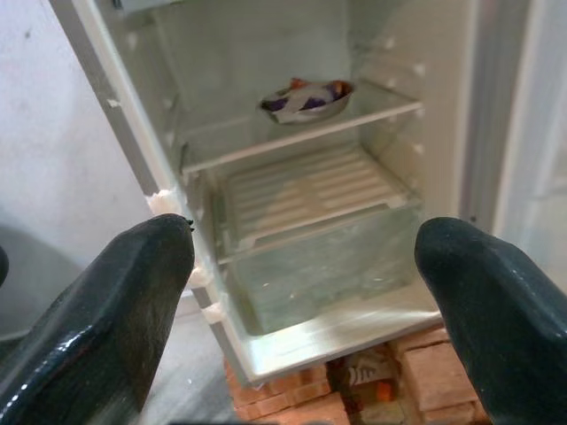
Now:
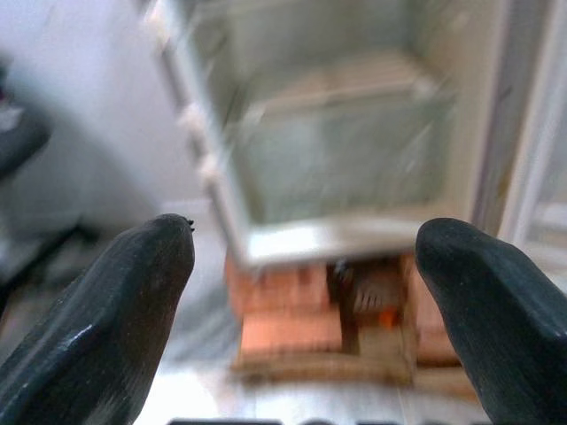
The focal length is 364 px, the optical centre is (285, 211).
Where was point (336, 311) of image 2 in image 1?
[337, 398]
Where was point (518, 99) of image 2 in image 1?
[484, 221]
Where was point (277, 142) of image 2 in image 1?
[270, 261]
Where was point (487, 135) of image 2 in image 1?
hidden
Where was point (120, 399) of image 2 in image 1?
on the gripper
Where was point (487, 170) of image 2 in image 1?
hidden
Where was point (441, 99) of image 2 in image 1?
[411, 207]
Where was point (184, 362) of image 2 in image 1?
out of view
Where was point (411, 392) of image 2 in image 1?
out of view
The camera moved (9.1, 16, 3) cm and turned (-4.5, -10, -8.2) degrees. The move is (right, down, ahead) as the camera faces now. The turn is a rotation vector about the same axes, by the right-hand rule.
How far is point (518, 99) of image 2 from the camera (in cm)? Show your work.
Same point in image 1: (484, 221)
Lens distortion: small
Corrected for the turn = (484, 221) rotated by (4.5, 10, 8.2) degrees = (573, 229)
Shift in y = 229 - 99 = 130 px
Pixels from centre = 229 - 211 = 18 px
Depth = (focal length × move down - pixels from centre × move ahead) / shift = (364 × 16 - 18 × 3) / 130 = (5824 - 54) / 130 = 5770 / 130 = 44.4 cm
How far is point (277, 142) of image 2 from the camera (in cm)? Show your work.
Same point in image 1: (270, 261)
Lens distortion: small
Corrected for the turn = (270, 261) rotated by (4.5, 10, 8.2) degrees = (329, 234)
Shift in y = 234 - 142 = 92 px
Pixels from centre = 234 - 211 = 23 px
Depth = (focal length × move down - pixels from centre × move ahead) / shift = (364 × 16 - 23 × 3) / 92 = (5824 - 69) / 92 = 5755 / 92 = 62.6 cm
